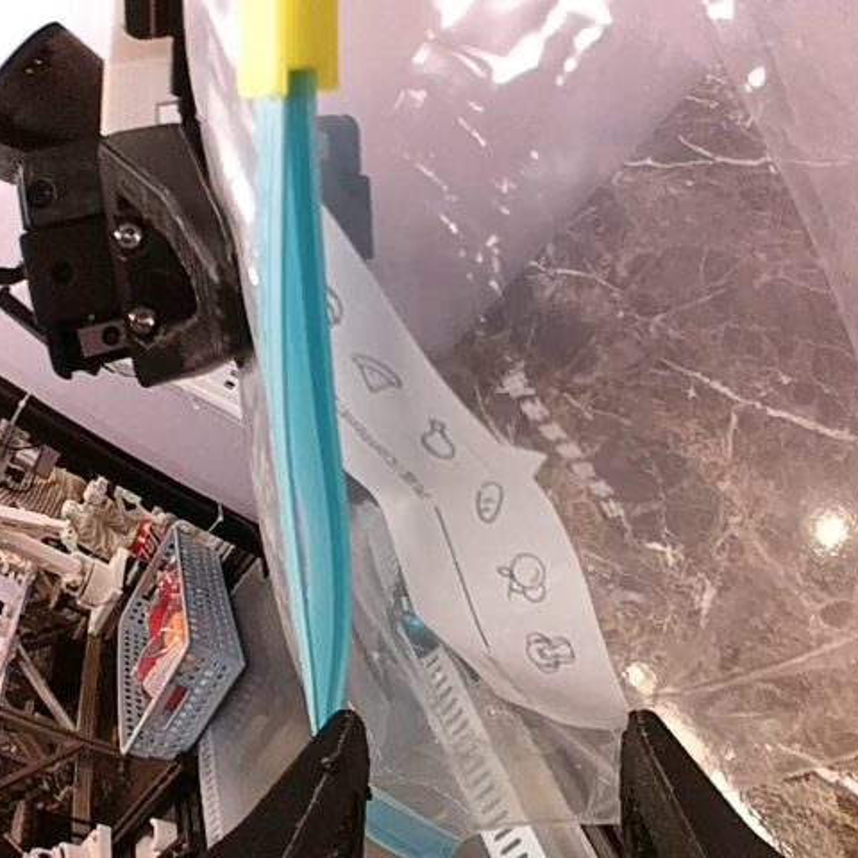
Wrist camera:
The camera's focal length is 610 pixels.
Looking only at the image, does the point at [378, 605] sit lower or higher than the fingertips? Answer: Higher
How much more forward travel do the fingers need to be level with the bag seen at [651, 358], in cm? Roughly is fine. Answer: 38 cm
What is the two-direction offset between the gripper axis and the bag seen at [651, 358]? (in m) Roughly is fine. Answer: Right by 0.12 m, down by 0.06 m
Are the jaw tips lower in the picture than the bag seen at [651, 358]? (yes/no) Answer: Yes
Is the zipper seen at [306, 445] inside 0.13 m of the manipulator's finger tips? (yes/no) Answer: Yes
